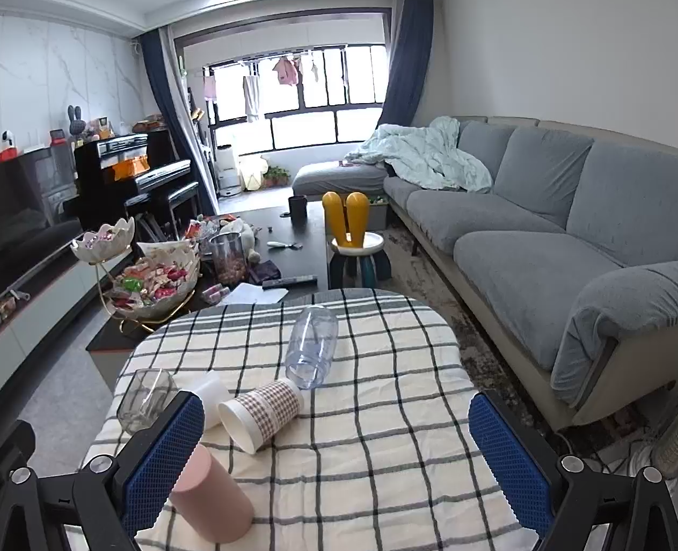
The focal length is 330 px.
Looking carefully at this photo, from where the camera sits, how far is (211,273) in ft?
3.344

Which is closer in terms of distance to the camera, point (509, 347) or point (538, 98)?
point (509, 347)

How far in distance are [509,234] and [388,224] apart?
1491 mm

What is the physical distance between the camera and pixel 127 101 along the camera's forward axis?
2585 millimetres

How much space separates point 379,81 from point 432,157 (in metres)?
2.817

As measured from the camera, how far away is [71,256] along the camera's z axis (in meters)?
1.622

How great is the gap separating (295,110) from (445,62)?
7.374ft

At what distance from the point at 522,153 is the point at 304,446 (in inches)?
73.81

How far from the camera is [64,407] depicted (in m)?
0.979

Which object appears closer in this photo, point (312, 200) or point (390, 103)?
point (312, 200)

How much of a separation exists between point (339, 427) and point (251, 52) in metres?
4.368

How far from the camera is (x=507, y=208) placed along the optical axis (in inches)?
58.02

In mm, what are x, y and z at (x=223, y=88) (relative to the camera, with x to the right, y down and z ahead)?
(-1548, -2581, 3797)

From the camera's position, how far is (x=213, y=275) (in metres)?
1.005

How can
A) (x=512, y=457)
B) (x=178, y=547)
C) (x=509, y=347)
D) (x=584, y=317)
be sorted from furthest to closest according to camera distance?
(x=509, y=347) > (x=584, y=317) > (x=178, y=547) > (x=512, y=457)

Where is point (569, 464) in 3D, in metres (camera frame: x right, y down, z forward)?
(0.059, 0.047, 0.059)

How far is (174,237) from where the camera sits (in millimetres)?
2672

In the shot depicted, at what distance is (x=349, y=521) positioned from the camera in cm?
26.4

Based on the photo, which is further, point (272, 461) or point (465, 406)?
point (465, 406)

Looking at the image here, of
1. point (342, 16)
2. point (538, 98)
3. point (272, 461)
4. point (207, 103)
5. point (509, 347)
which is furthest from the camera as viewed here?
point (207, 103)

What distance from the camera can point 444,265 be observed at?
1.434m

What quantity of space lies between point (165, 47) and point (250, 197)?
2292 millimetres

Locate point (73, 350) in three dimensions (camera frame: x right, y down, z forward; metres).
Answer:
(-1.463, 0.381, 1.352)
